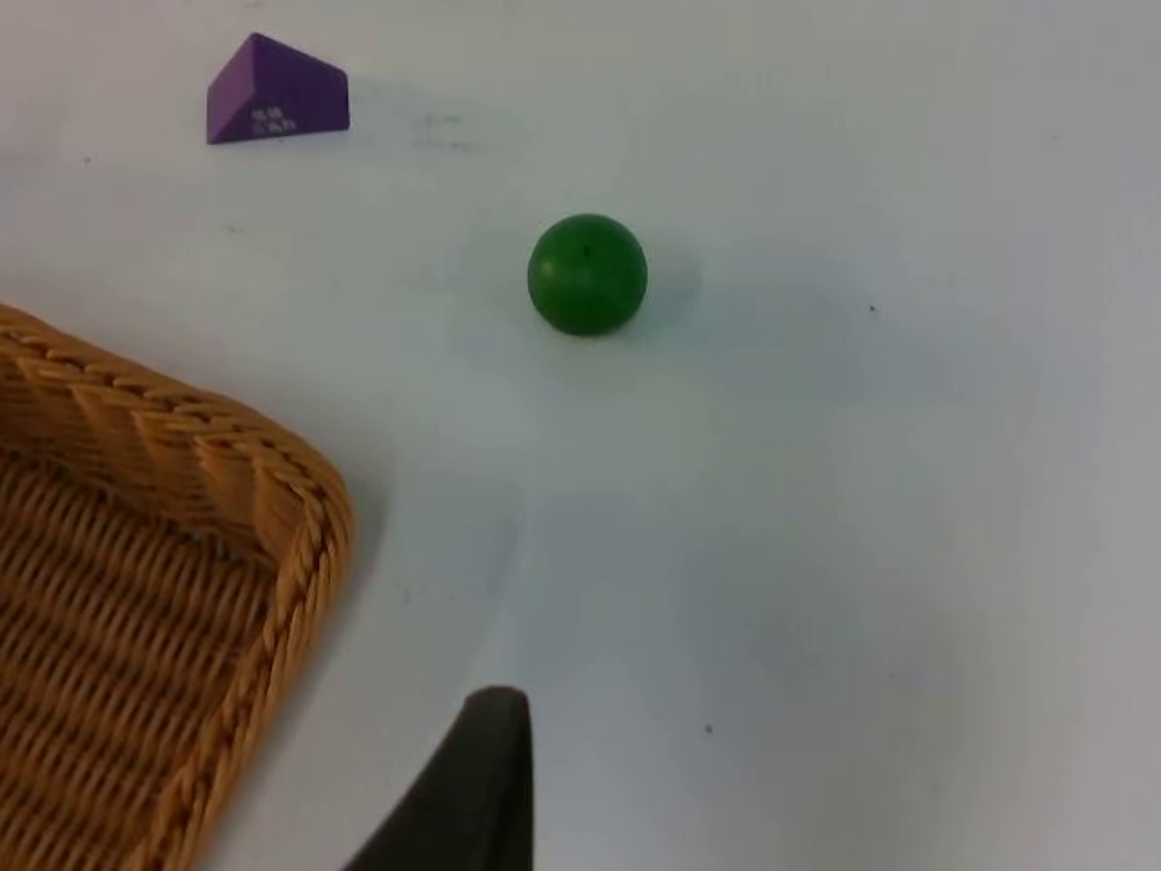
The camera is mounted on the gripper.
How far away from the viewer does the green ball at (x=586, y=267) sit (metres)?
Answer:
0.388 metres.
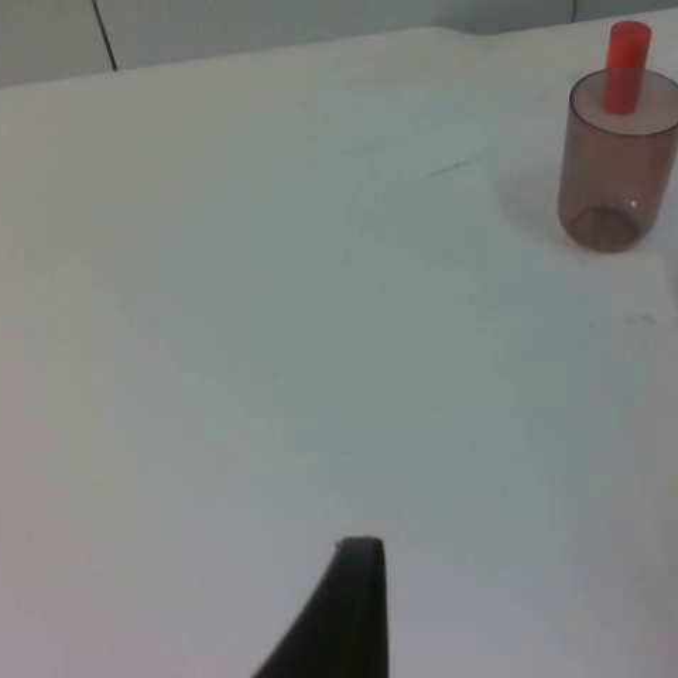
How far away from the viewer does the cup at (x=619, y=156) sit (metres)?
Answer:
0.522 metres.
